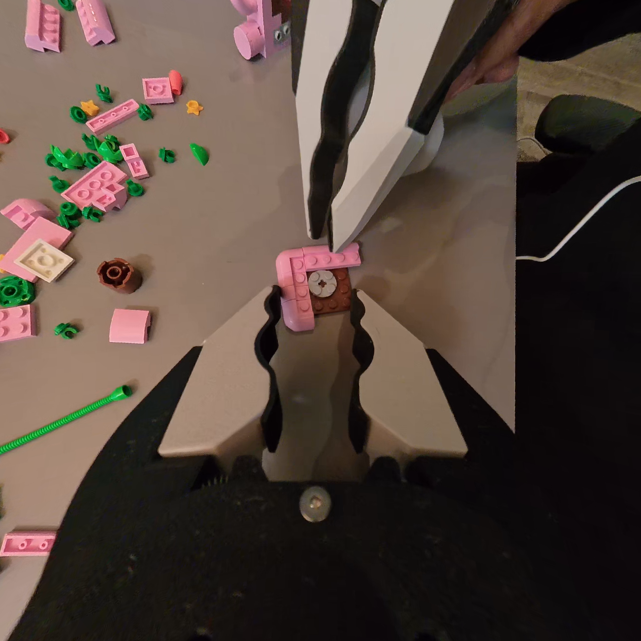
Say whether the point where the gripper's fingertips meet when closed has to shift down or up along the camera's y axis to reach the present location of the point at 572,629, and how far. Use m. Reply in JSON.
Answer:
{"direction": "down", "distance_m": 0.058}

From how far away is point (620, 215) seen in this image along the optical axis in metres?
0.135

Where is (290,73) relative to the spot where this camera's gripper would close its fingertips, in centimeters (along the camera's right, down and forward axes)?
(-2.1, -16.0, 3.7)

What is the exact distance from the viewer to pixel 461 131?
19.6 centimetres

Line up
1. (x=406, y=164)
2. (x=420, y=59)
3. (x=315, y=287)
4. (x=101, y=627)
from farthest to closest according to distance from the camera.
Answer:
(x=315, y=287)
(x=406, y=164)
(x=420, y=59)
(x=101, y=627)

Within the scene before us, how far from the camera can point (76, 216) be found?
0.489ft

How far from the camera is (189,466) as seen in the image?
0.060 metres

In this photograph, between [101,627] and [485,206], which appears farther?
[485,206]

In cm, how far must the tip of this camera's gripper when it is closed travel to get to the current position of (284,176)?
8.3

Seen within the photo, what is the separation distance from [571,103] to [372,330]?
1.347ft

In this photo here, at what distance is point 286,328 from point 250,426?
0.084 m

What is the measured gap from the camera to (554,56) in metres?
0.162

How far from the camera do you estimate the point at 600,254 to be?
140 mm

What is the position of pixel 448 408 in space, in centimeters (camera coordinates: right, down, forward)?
(3.5, 2.4, 7.3)

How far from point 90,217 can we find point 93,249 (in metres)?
0.018

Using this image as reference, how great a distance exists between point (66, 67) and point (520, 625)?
0.306 metres

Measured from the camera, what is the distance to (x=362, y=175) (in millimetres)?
113

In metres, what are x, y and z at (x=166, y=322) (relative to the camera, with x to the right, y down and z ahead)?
(-0.082, 0.001, 0.143)

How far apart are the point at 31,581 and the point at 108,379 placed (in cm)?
8.4

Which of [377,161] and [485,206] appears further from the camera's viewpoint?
[485,206]

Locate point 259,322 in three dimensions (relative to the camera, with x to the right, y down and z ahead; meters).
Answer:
(-0.024, 0.001, 0.106)

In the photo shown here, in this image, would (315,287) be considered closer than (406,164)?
No

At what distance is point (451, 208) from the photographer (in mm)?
180

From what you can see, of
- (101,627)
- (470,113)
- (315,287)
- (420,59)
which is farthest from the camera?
(470,113)

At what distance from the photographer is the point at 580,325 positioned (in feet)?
0.480

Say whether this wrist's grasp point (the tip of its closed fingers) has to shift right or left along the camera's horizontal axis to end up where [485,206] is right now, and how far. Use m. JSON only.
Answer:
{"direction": "right", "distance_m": 0.112}

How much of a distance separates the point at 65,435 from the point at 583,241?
0.282 meters
